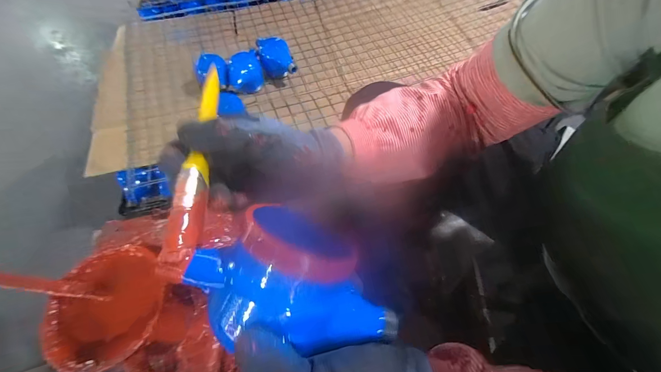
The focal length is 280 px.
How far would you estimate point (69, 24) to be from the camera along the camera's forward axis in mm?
1246

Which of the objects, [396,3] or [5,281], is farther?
[396,3]

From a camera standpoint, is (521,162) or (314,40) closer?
(521,162)

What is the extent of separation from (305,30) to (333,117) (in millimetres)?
394

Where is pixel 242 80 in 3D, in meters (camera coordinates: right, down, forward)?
(-0.229, -0.274, 0.721)

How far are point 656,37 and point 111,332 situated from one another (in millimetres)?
543

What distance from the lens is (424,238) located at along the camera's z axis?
724mm

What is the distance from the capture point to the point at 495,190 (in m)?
0.394

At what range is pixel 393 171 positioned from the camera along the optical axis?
0.949 feet

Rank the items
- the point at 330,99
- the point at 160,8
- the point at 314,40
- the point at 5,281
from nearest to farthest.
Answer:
the point at 5,281 < the point at 330,99 < the point at 314,40 < the point at 160,8

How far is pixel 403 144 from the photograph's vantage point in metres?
0.277

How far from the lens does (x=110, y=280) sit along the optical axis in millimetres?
341

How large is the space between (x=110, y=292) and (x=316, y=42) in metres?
0.800

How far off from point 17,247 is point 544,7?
118.4 cm

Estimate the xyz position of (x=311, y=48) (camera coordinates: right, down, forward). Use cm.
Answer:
(-5.6, -41.4, 84.0)

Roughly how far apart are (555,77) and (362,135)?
0.548 feet

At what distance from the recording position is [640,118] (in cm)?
18.7

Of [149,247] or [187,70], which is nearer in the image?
[149,247]

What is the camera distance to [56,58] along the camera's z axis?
44.33 inches

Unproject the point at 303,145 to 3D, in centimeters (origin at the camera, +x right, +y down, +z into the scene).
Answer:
(-2.3, -3.4, 23.5)

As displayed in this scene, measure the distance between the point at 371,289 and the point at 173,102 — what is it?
700 millimetres

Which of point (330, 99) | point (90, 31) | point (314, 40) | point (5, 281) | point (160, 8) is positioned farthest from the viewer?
point (90, 31)

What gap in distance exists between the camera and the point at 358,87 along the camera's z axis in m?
0.743
